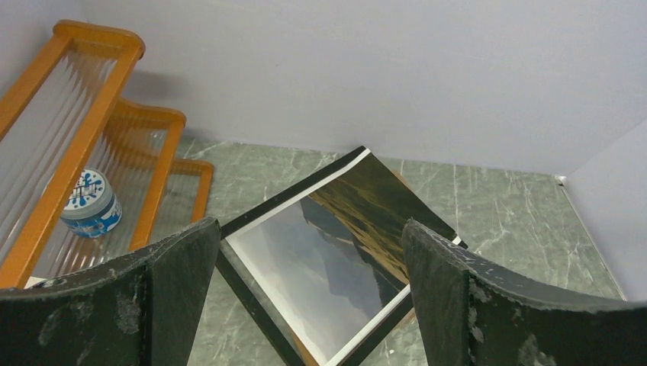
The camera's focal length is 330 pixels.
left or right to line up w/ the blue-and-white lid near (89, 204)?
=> Left.
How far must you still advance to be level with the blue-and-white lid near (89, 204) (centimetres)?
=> About 14.1 centimetres.
